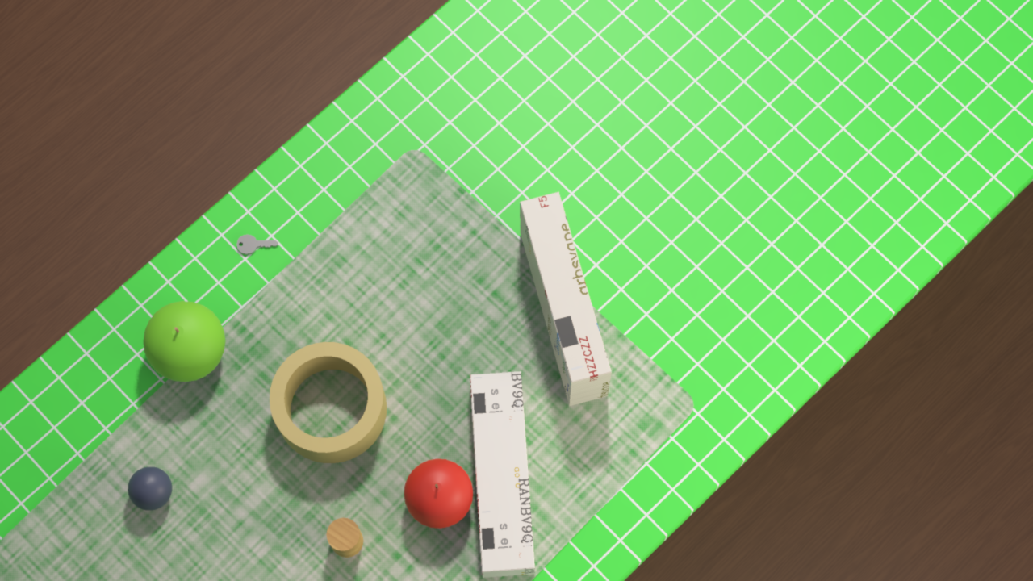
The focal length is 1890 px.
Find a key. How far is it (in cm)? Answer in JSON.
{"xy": [253, 244], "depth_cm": 179.7}
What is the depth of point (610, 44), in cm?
185.8
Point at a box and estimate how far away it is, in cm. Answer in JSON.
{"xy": [502, 474], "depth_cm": 169.6}
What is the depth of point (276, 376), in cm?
171.1
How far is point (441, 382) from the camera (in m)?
1.758
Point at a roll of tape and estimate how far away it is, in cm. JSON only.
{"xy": [312, 365], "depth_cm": 173.4}
